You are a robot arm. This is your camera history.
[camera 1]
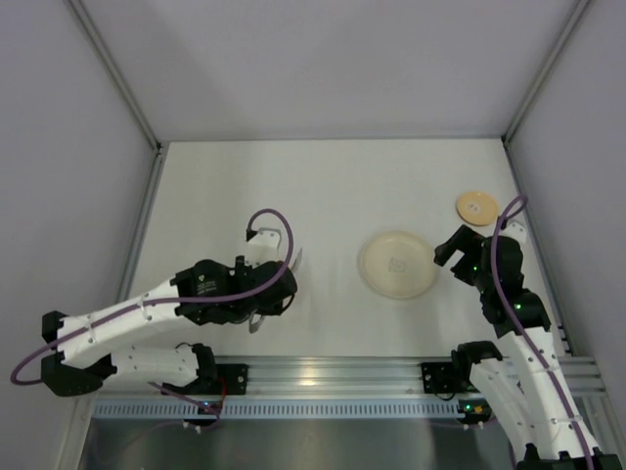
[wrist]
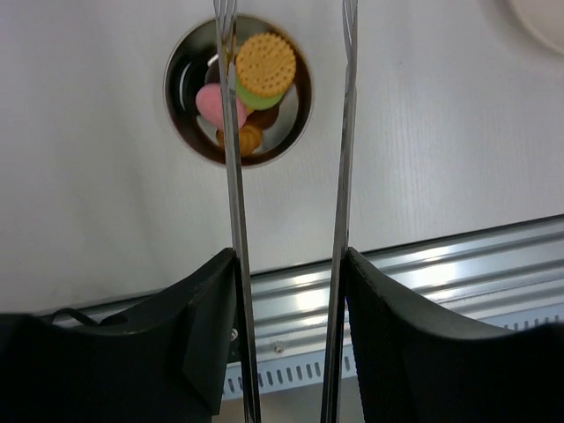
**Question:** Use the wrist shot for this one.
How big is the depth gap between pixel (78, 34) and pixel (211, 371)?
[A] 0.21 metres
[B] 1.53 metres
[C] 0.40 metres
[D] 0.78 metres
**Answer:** [A] 0.21 metres

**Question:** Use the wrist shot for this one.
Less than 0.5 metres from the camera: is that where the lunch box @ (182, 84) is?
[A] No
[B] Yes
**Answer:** [B] Yes

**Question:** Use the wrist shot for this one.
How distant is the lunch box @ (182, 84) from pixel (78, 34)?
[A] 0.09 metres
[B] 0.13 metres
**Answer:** [B] 0.13 metres

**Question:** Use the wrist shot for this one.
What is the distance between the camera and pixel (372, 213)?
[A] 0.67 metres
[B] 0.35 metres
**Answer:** [B] 0.35 metres

